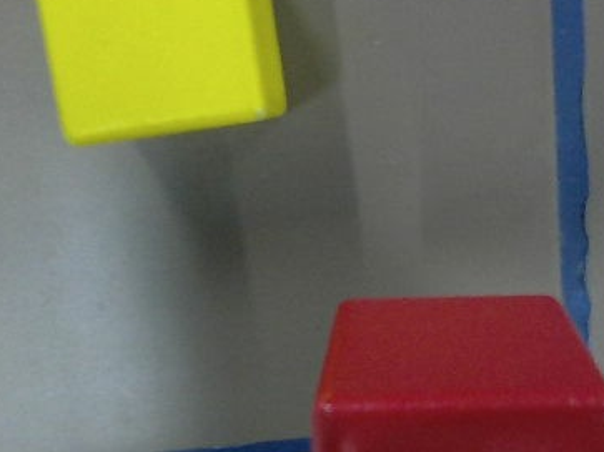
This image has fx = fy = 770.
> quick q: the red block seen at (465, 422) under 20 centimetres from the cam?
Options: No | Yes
Yes
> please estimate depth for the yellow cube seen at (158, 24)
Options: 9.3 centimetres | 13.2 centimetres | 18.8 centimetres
18.8 centimetres
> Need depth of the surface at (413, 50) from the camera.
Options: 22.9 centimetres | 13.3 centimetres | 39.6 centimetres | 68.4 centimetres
22.9 centimetres
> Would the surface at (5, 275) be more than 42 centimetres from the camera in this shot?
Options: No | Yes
No
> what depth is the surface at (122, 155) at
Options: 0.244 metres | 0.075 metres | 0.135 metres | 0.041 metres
0.244 metres
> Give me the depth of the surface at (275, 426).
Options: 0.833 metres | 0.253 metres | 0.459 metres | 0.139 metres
0.253 metres
